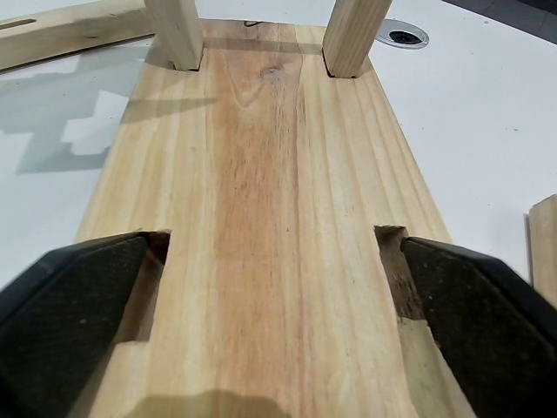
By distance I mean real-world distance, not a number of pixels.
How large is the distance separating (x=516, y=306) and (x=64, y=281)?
99 mm

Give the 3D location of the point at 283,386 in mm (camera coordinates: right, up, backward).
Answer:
(2, -44, -72)

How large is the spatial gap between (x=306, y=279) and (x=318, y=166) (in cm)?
5.2

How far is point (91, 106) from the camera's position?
16.5 centimetres

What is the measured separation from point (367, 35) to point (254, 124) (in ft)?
0.270

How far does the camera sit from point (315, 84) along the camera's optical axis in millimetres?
147

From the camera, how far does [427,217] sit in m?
0.107

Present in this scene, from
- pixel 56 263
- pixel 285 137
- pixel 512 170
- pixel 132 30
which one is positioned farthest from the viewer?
pixel 132 30

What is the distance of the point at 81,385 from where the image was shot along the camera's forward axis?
0.211ft

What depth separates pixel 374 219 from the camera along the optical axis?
0.337ft

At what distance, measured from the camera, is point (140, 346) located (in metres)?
0.076

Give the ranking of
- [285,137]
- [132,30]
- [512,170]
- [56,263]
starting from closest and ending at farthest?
[56,263], [285,137], [512,170], [132,30]

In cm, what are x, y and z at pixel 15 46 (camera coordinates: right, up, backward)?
(-18.2, 12.3, -17.7)

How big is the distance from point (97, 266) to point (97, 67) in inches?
7.34

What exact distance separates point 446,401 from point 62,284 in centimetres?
10.3

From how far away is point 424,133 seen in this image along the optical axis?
0.573 ft

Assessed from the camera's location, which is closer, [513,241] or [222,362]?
[222,362]

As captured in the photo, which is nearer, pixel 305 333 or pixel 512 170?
pixel 305 333

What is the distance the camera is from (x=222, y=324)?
0.079m

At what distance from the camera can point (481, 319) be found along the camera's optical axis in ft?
0.204

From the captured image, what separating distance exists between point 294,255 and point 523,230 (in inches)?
5.11

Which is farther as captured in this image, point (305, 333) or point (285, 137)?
point (285, 137)

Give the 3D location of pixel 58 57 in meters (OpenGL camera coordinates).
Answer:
(-0.162, 0.124, -0.193)
